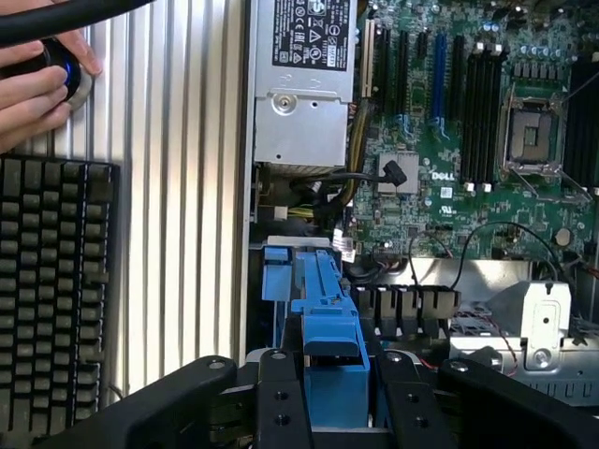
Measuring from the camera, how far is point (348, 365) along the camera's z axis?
11.4 cm

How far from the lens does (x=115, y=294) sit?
41.7 centimetres

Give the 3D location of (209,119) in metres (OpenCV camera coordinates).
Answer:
(-0.101, -0.123, 0.411)

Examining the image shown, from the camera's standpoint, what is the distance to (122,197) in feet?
1.342

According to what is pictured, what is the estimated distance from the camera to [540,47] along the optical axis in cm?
41.3

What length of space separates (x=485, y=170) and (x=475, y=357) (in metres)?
0.212

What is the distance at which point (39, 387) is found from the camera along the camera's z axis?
0.382 m

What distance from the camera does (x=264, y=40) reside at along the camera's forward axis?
0.243m

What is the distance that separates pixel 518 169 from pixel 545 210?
0.062 m

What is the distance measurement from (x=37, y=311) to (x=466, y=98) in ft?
1.685

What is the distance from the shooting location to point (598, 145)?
42.4 cm

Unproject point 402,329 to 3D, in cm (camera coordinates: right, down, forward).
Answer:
(9.7, 9.4, 34.2)

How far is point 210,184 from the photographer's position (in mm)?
418

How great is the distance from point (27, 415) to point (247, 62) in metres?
0.422

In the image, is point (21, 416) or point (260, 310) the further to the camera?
point (21, 416)

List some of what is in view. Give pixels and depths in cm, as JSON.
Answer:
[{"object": "round knob", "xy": [71, 79], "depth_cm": 36.8}, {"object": "disk", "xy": [332, 360], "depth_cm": 11.4}, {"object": "black keyboard", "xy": [52, 280], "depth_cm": 37.7}]

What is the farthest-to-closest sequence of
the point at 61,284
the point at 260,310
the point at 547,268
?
the point at 547,268 > the point at 61,284 > the point at 260,310
